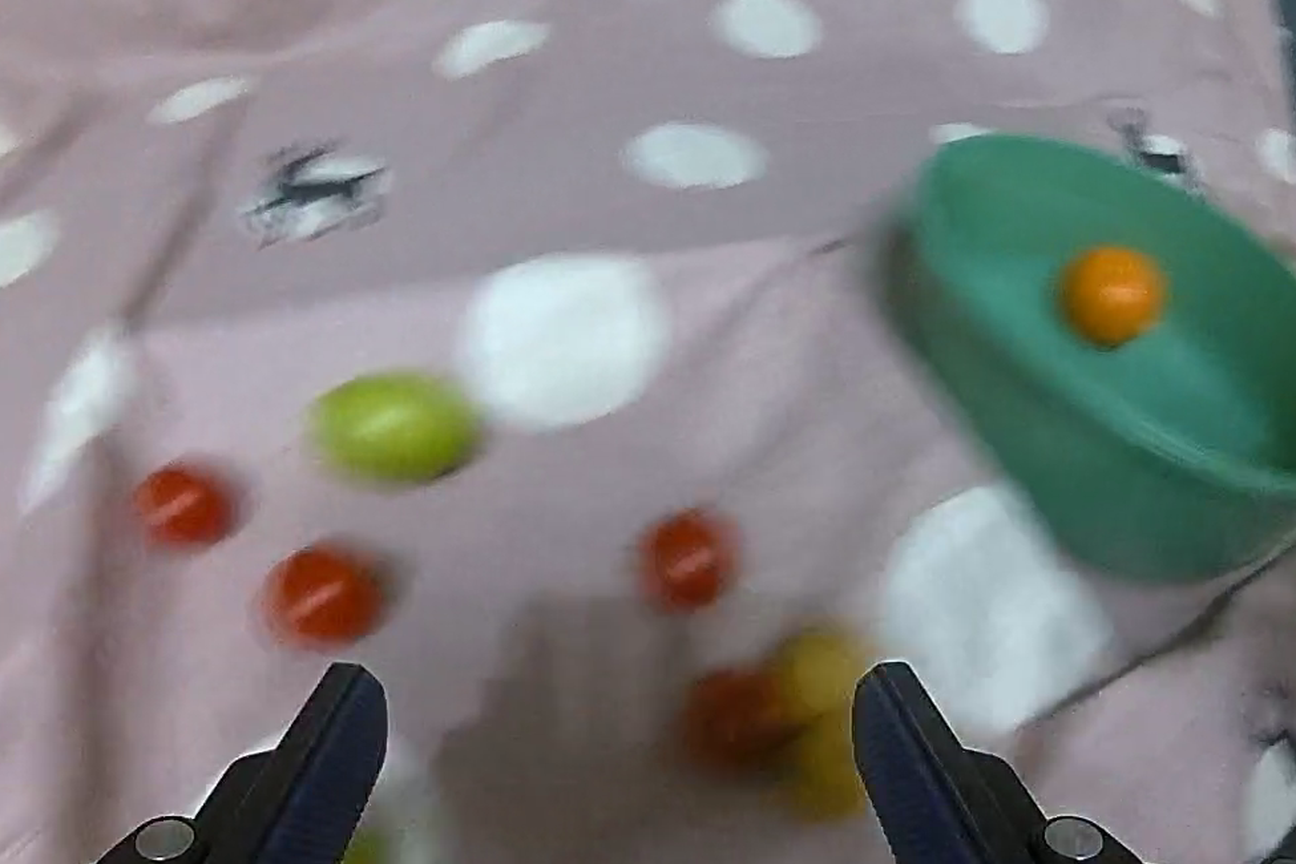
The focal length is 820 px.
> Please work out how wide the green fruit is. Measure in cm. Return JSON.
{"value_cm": 3.5}
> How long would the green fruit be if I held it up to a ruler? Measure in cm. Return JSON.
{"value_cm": 5.5}
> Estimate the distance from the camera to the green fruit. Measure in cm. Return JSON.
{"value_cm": 24.1}
